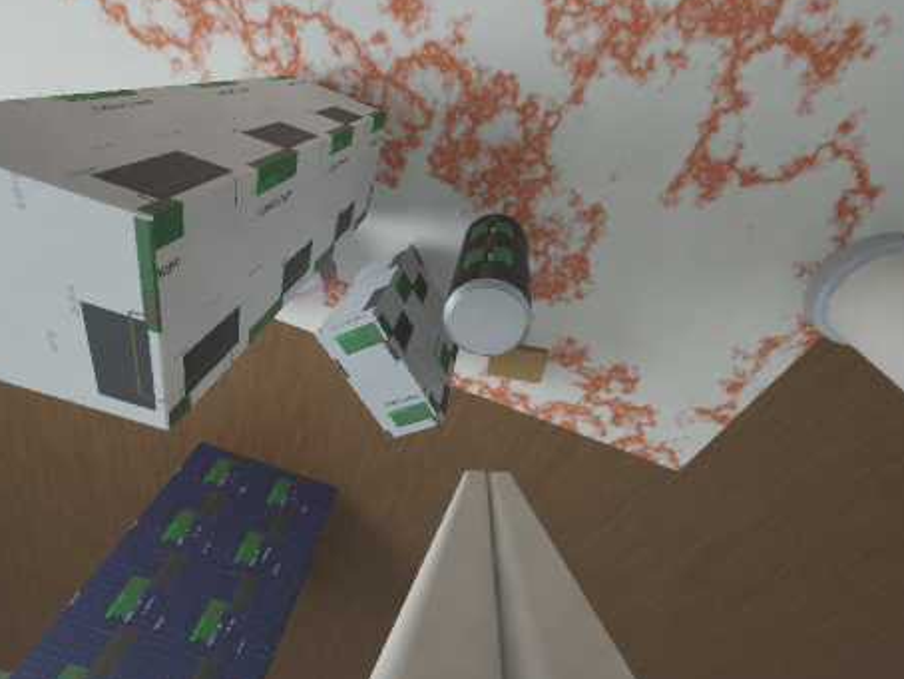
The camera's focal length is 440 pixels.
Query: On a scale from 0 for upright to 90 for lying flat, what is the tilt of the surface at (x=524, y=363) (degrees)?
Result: 90
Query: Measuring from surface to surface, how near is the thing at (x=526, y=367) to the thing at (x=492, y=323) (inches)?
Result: 2.7
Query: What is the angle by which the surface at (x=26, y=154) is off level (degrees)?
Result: 90
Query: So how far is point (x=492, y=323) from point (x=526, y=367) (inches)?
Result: 6.9
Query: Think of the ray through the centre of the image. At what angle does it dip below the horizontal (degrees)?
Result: 57
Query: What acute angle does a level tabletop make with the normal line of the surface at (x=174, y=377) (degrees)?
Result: 2
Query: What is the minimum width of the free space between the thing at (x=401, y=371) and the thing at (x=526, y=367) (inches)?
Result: 1.2
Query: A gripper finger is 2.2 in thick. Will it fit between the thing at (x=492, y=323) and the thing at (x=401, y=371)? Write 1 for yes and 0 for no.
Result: 0
